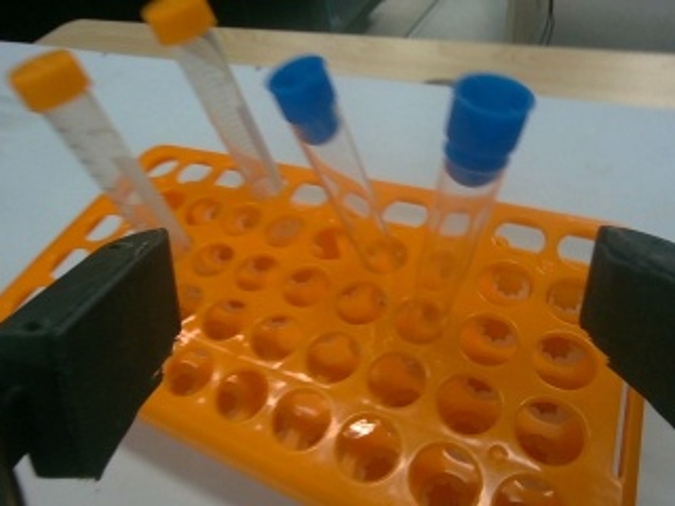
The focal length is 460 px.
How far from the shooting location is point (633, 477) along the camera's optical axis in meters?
0.12

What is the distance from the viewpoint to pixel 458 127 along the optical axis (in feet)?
0.31

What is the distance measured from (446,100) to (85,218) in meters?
0.23

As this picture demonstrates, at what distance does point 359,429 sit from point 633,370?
78 millimetres

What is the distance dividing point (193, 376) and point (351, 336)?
0.185 ft

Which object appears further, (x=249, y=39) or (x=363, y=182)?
(x=249, y=39)

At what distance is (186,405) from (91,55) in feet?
1.52

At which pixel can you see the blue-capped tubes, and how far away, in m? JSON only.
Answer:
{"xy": [475, 159], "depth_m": 0.096}

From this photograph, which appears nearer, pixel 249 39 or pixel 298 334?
pixel 298 334

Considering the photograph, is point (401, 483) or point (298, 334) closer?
point (401, 483)

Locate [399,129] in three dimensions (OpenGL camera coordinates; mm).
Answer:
(41, 81, -302)

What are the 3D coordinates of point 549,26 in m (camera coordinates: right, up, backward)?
(0.663, 0.709, -1.409)

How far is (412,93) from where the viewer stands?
0.33 metres

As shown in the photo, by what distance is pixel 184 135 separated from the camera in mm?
346

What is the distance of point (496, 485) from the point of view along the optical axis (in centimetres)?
11.8

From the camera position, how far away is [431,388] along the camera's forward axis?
0.14 meters

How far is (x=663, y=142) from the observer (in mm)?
249

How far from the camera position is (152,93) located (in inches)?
15.72
